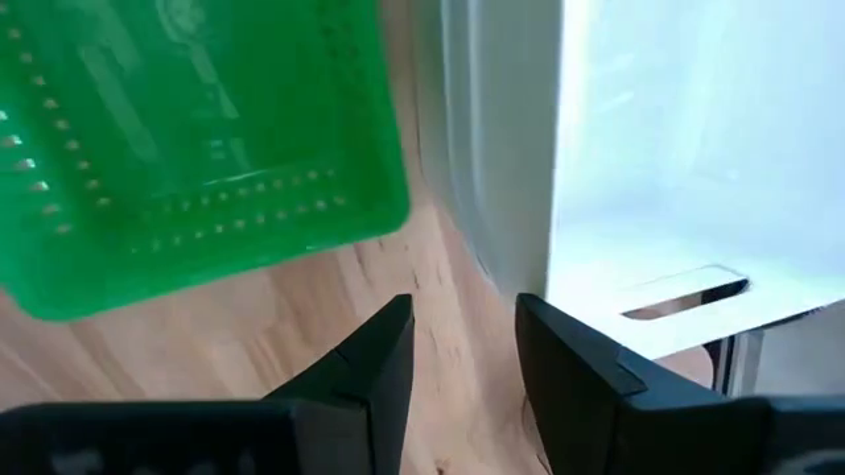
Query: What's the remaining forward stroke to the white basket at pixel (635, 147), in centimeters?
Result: The approach depth from the fingertips to the white basket at pixel (635, 147) is about 14.3 centimeters.
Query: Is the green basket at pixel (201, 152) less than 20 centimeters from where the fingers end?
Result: Yes.
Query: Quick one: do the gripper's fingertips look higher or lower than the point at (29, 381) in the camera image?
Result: The gripper's fingertips are higher in the camera image.
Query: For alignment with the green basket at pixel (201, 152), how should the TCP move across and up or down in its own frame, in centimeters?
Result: In the gripper frame, pointing the fingers straight at the green basket at pixel (201, 152) calls for a shift of 10.4 centimeters to the left and 2.8 centimeters up.
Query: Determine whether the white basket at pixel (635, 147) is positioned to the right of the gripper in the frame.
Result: Yes.
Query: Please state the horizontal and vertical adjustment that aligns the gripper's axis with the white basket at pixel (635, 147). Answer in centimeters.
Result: The sideways and vertical offset from the gripper's axis to the white basket at pixel (635, 147) is 10.3 centimeters to the right and 2.1 centimeters up.
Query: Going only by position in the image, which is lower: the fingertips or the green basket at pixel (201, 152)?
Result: The fingertips are lower in the image.
